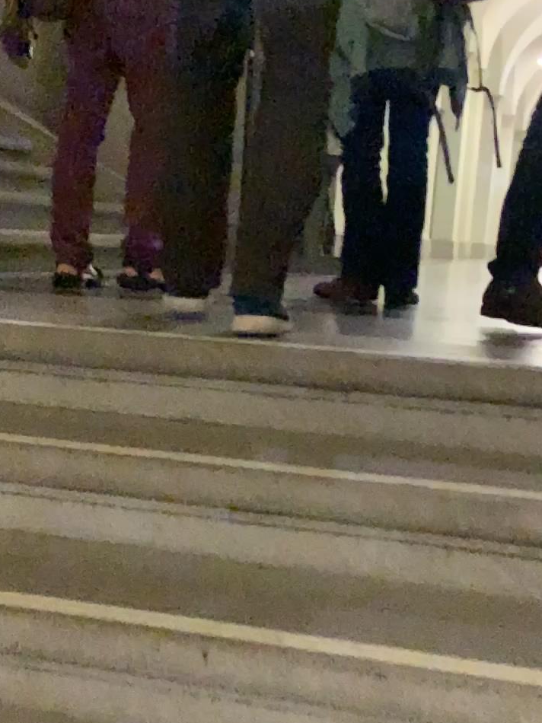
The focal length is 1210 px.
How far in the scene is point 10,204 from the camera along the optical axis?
4.52m

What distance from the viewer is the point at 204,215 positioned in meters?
2.53

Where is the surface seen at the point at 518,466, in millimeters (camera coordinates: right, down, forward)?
(384, 164, 1876)

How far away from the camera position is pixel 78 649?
1591mm

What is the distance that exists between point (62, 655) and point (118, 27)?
2401 mm

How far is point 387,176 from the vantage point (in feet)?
12.0

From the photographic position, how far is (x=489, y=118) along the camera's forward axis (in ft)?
9.63

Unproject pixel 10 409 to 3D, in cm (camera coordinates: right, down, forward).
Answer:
(-46, 9, 212)

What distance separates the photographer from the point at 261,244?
90.3 inches

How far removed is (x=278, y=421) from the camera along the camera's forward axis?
2040mm

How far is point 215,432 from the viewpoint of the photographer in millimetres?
2009

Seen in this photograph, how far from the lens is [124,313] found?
2424 millimetres

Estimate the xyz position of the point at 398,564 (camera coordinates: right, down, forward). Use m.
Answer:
(0.19, 0.29, 1.74)
